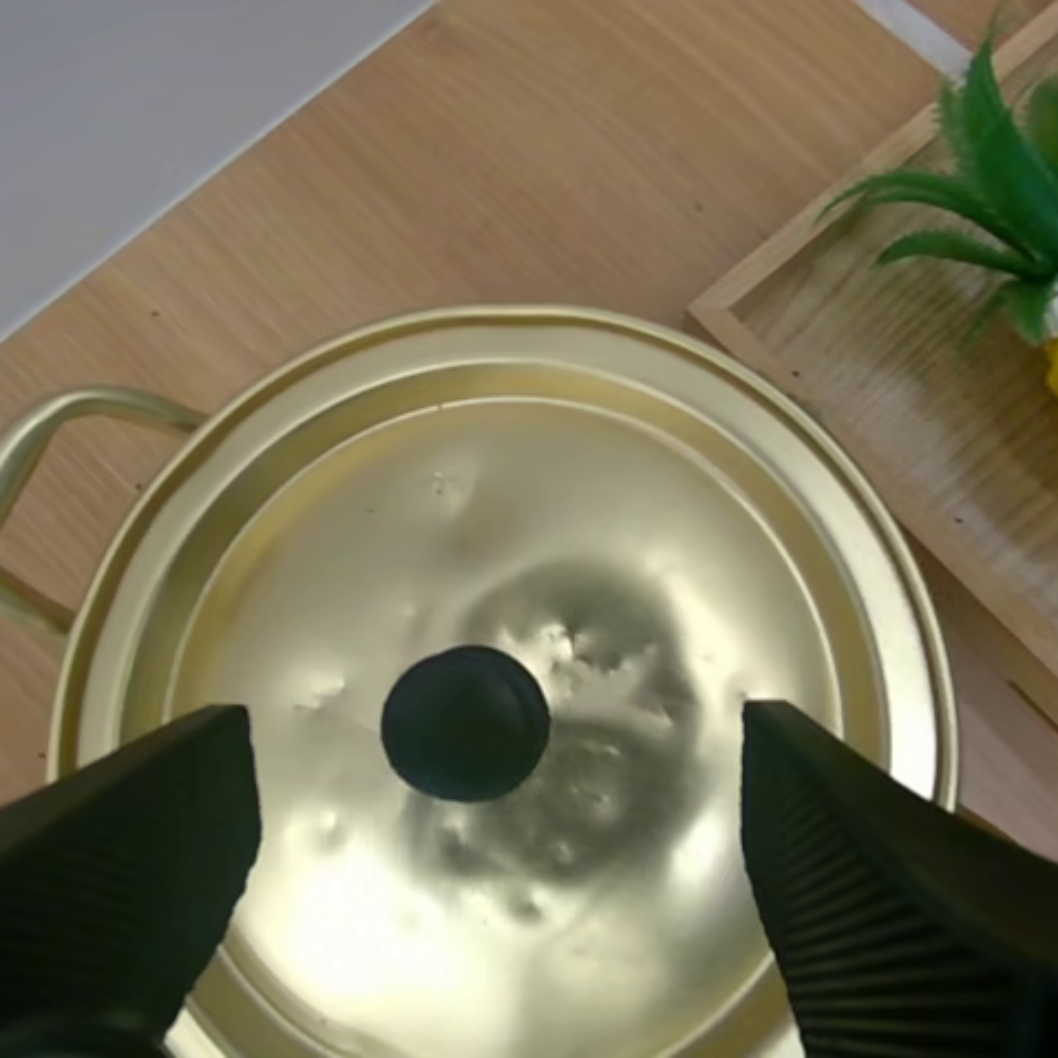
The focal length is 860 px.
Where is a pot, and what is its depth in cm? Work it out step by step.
Location: (562, 489)
Endpoints: (60, 682), (948, 682)
Span in the image = 948 - 60 = 888 px
Physical span ≈ 16.9 cm
Distance = focal length · physical span / span in the image = 860 · 16.9 / 888 = 16.4 cm
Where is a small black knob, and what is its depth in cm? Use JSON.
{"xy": [464, 714], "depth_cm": 13.5}
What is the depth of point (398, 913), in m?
0.155
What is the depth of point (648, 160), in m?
0.268
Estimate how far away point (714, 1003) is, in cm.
15.0
